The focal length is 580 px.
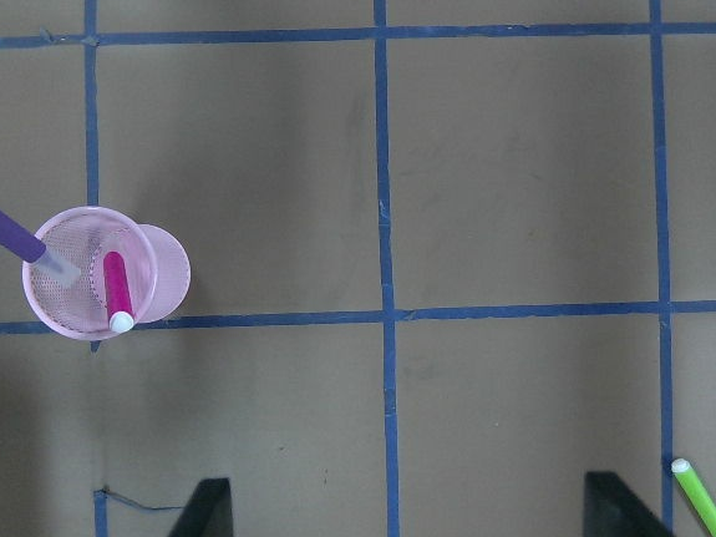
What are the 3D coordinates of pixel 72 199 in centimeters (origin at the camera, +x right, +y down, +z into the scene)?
(-24.0, -5.8, 48.9)

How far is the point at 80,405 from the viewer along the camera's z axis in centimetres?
48.7

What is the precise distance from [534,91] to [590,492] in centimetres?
42.3

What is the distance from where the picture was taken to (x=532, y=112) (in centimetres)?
49.7

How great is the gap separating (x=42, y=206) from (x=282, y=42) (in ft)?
0.80

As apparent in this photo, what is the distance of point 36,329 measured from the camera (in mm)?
487

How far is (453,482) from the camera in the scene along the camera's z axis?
491 mm

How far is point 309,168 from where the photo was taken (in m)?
0.49

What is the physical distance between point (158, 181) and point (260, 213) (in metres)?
0.09

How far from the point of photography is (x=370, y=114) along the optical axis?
0.49 metres

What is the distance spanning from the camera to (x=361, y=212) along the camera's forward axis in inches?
19.42

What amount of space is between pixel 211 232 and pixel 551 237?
0.29m

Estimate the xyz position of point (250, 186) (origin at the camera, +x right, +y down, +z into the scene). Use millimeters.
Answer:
(-91, -69, 492)

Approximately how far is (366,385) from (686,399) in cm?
27.7

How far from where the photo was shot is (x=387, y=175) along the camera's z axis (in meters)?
0.49

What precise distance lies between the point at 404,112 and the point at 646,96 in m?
0.21

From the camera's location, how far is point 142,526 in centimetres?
48.7

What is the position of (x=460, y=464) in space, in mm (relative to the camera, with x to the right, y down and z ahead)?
(87, 167, 492)
